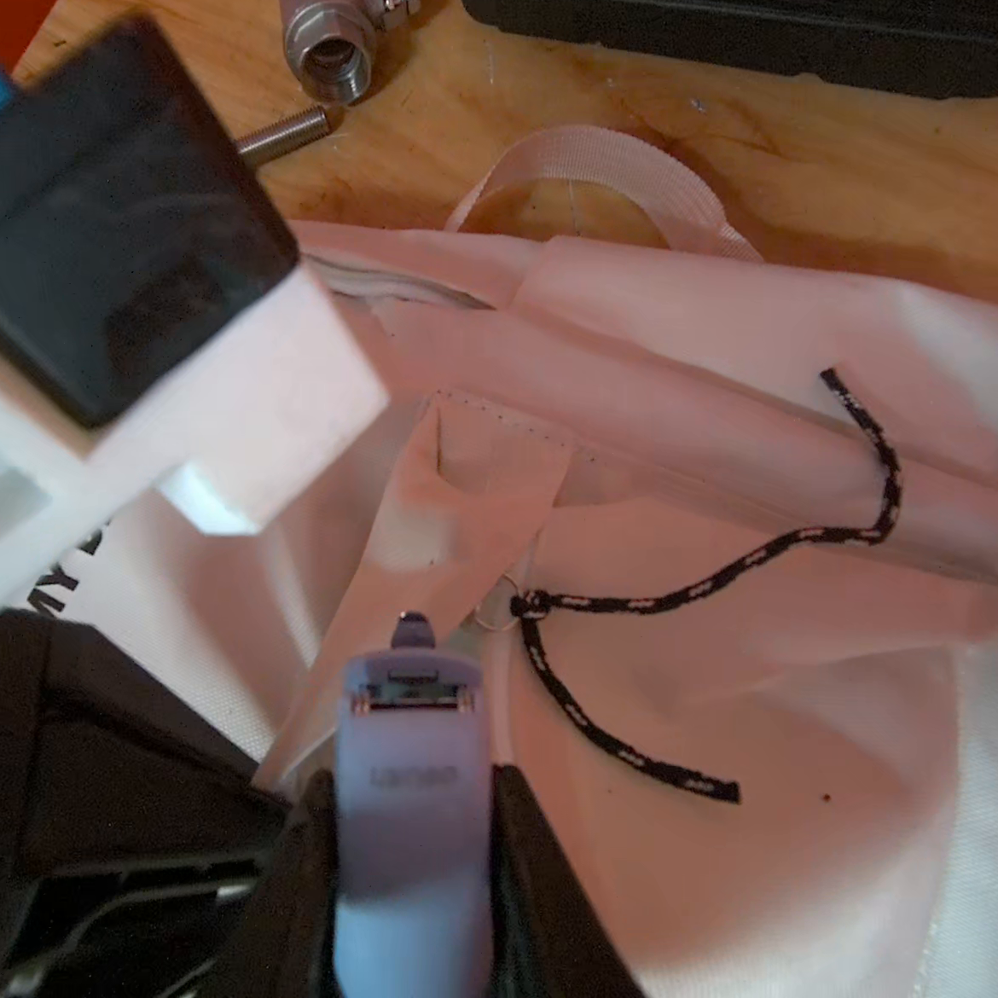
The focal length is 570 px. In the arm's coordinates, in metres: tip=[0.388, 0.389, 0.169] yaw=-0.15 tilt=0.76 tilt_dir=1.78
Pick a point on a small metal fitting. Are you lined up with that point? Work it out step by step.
Small metal fitting: at (336, 11)
Going straight down, the gripper lands at: (411, 796)
Error right in the image ≈ -0.070 m
Error up in the image ≈ 0.289 m
Image right, in the arm's axes = (cos(yaw), sin(yaw)) = (cos(-0.15), sin(-0.15)) = (0.989, -0.149)
Image up, in the arm's axes = (-sin(yaw), cos(yaw)) = (0.149, 0.989)
Move = error right · image right + error up · image up = -0.070 · (0.989, -0.149) + 0.289 · (0.149, 0.989) = (-0.026, 0.296) m
Target = tip + move = (0.388, 0.389) + (-0.026, 0.296) = (0.362, 0.685) m
Length of the move = √((-0.026)² + 0.296²) = 0.297 m
Lined up (within 0.02 m)? 0.297 ≥ 0.02, so no
